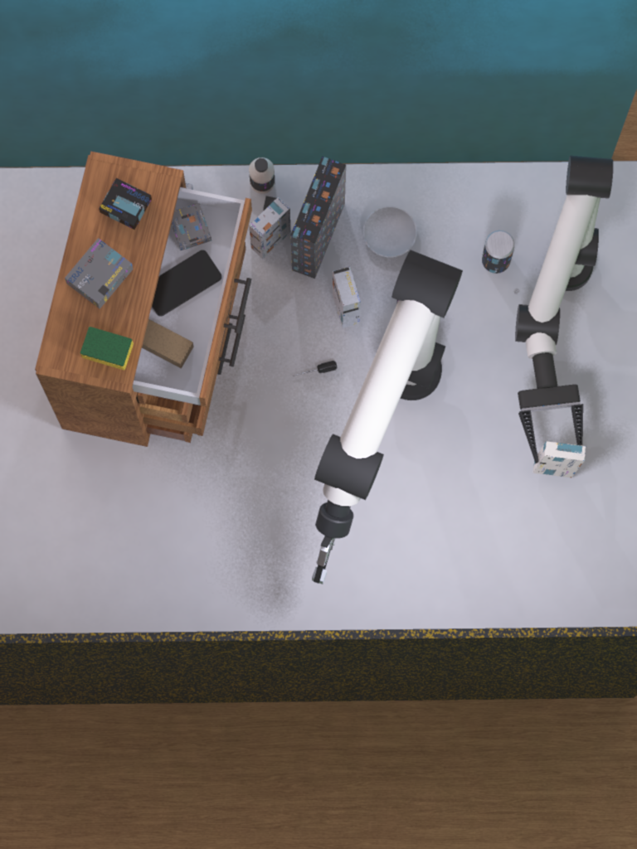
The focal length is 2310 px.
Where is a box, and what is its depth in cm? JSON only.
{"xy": [99, 273], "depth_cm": 468.9}
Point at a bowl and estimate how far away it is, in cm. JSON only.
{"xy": [390, 231], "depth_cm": 526.9}
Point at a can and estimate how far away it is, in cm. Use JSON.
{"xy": [498, 251], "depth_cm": 513.4}
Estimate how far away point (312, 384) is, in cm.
519.0
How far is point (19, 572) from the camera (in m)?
5.092
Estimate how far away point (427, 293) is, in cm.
453.5
